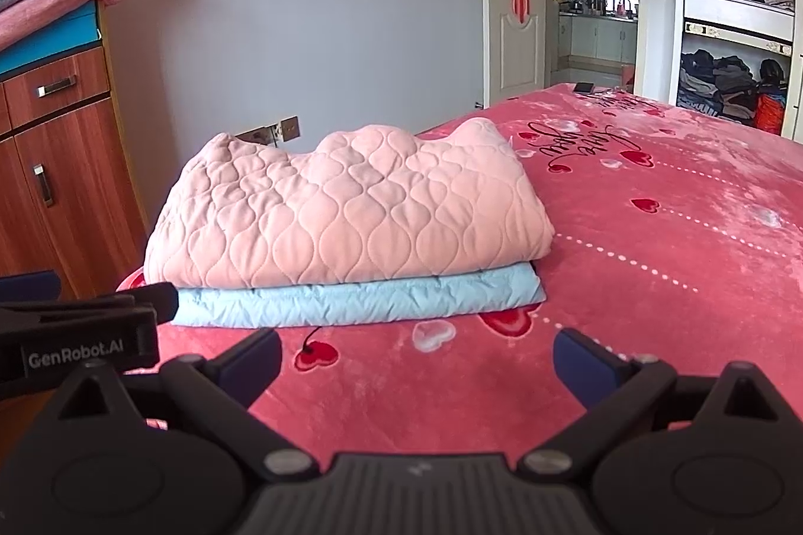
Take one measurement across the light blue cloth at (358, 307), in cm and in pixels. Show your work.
True size ~ 4.0 cm
Opposite edges: (357, 283), (360, 323)
Size in the image = sqrt((360 - 357)**2 + (323 - 283)**2) = 40 px
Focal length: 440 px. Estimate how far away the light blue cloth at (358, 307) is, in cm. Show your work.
Depth = focal length * true size / size in the image = 440 * 4.0 / 40 = 44.0 cm
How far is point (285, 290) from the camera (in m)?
0.440
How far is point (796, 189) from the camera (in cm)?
75.2
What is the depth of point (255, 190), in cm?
48.1
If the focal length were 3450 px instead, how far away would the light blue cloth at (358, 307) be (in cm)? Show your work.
Depth = focal length * true size / size in the image = 3450 * 4.0 / 40 = 345.0 cm
